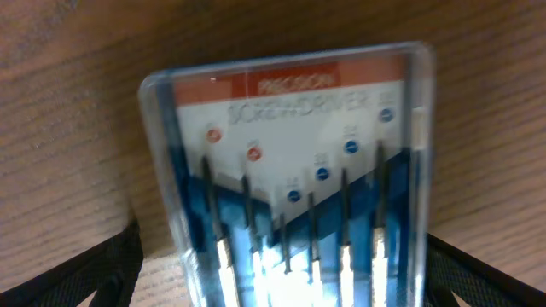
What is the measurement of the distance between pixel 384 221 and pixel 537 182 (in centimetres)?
5.5

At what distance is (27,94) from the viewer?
0.270ft

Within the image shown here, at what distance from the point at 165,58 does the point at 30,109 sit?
46 mm

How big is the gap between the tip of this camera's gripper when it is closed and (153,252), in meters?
0.041

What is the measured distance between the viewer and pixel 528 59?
3.12 inches

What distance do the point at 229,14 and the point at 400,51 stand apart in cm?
4.9

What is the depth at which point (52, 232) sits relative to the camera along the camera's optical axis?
96 millimetres

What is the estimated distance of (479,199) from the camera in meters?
0.092

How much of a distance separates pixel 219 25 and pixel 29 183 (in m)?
0.081

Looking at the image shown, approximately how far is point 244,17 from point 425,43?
0.169 feet

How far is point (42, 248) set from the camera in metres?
0.098

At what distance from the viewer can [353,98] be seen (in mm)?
76

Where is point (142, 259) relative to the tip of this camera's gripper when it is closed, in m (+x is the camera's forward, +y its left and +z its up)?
(0.004, 0.046, -0.004)

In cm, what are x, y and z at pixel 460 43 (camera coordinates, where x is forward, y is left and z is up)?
(7.8, -5.4, 3.1)

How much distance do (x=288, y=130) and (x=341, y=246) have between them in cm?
4.0

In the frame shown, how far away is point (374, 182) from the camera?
0.267ft

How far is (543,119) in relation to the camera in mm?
85

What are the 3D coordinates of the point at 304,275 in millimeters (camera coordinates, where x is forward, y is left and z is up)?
(89, -11, -40)

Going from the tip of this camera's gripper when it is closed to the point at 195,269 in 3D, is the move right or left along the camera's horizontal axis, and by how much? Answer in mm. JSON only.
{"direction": "left", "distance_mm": 24}

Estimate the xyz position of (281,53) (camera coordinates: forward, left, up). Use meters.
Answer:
(0.079, -0.003, 0.028)

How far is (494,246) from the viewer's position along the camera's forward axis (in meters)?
0.098
